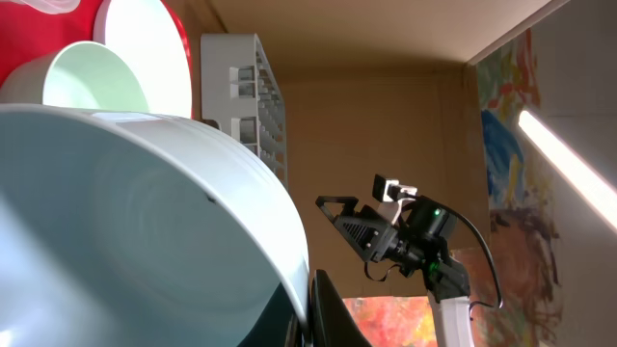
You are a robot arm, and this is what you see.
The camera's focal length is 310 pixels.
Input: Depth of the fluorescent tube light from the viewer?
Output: 65.8 centimetres
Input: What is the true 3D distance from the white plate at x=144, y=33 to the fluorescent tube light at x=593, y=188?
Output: 87.6 centimetres
